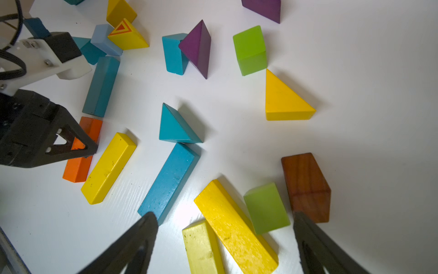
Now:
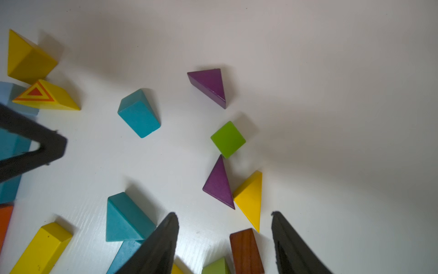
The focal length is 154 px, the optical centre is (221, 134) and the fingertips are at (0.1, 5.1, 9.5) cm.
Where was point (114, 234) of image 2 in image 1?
[166, 133]
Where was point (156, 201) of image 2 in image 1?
[205, 120]
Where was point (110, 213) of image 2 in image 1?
[164, 113]
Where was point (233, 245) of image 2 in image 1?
[287, 165]
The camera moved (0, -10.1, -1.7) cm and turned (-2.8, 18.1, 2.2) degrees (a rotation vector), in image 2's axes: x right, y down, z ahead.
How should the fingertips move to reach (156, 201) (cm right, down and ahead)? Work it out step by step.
Match in image 1: (205, 120)
Lens distortion: small
With the camera's turn undone = (205, 120) rotated by (2.8, -18.1, -2.2) degrees = (151, 112)
Disparity in y = 112 - 201 = -89 px
Pixels from centre = 112 - 134 = -22 px
Depth = (focal length * move down - pixels from centre * move ahead) / disparity = (154 * (-10.1) - (-22) * (-1.7)) / (-89) = (-1555.4 - 37.4) / (-89) = -1592.8 / (-89) = 17.9 cm
Right of the camera ~ -7.7 cm
Down from the camera ~ 7.3 cm
Offset = (right, down, depth) - fingertips = (-7.7, 7.3, 17.9) - (0.1, 5.1, 9.5) = (-7.8, 2.2, 8.4) cm
Between the fingers? no
